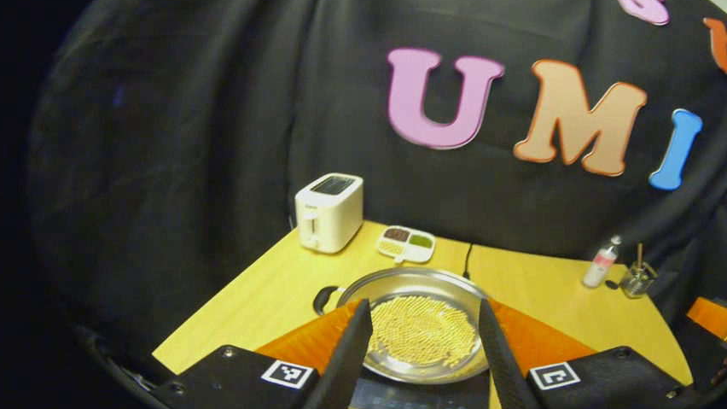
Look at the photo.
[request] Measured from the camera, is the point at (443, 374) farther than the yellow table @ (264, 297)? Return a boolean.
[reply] false
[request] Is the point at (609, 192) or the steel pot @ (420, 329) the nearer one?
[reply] the steel pot @ (420, 329)
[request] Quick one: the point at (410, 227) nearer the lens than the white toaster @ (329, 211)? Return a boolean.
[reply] false
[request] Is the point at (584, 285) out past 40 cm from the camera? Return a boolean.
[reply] true
